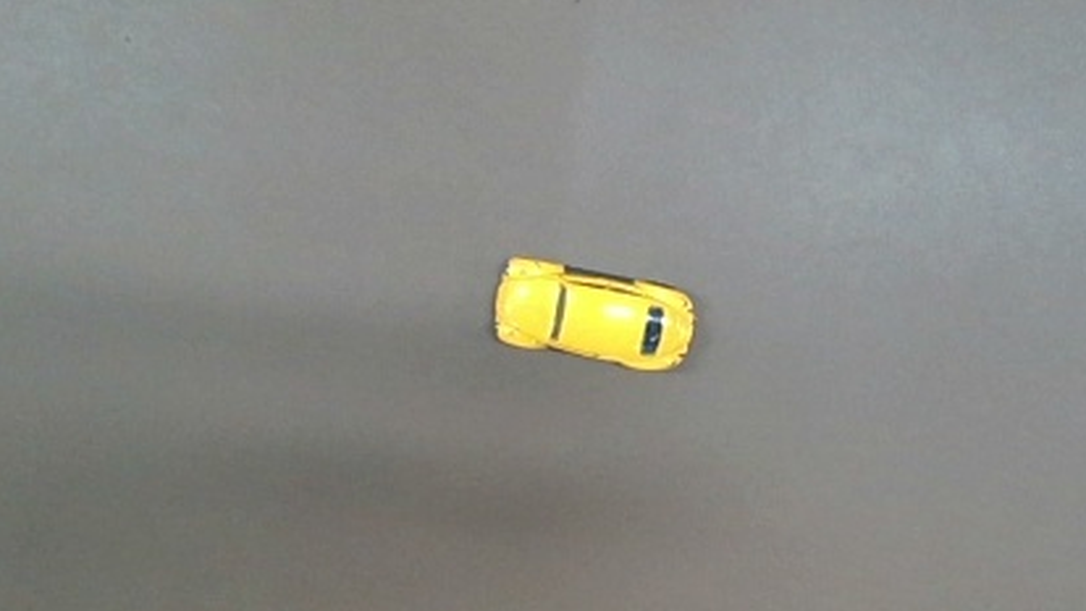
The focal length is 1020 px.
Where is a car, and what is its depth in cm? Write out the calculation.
Pixel: (594, 315)
Edge pixels: (497, 297), (693, 335)
Span in the image = √((693 - 497)² + (335 - 297)²) = 200 px
Physical span ≈ 10.4 cm
Distance = focal length × physical span / span in the image = 1020 × 10.4 / 200 = 53.0 cm
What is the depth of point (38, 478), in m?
0.583
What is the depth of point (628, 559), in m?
0.576
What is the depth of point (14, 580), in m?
0.592
